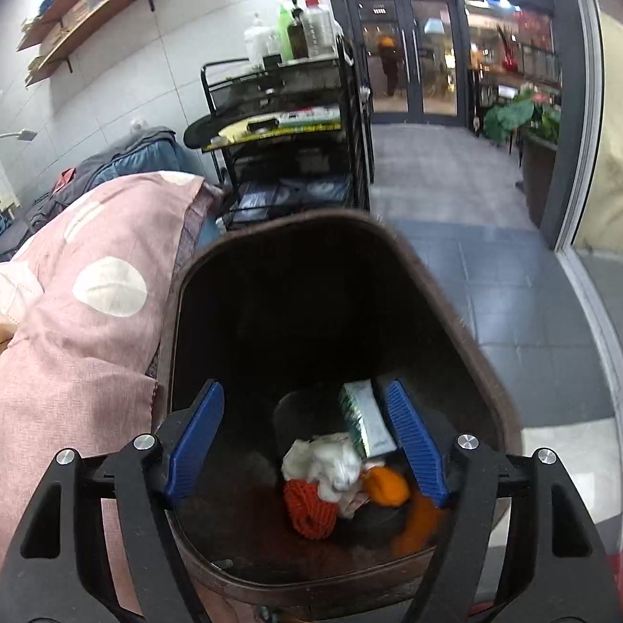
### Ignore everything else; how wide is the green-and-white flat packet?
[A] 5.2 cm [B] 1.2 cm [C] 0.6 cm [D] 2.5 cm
[A] 5.2 cm

